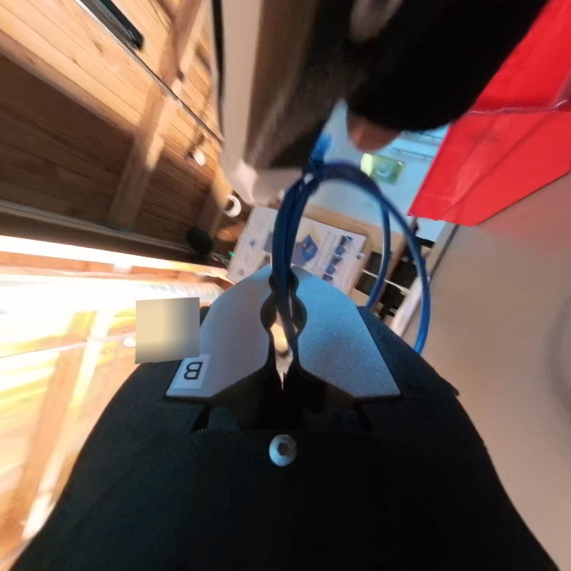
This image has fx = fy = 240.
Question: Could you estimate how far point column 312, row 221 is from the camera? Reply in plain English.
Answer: Point column 312, row 221 lies at roughly 689 mm from the camera.

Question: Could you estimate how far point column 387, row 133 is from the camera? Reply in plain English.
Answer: Point column 387, row 133 lies at roughly 61 mm from the camera.

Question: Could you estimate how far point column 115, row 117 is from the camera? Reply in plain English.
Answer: Point column 115, row 117 lies at roughly 2188 mm from the camera.

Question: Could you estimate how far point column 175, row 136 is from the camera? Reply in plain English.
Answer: Point column 175, row 136 lies at roughly 2757 mm from the camera.

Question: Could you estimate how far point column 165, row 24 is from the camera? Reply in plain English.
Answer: Point column 165, row 24 lies at roughly 2230 mm from the camera.

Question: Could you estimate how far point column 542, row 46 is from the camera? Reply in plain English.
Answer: Point column 542, row 46 lies at roughly 285 mm from the camera.

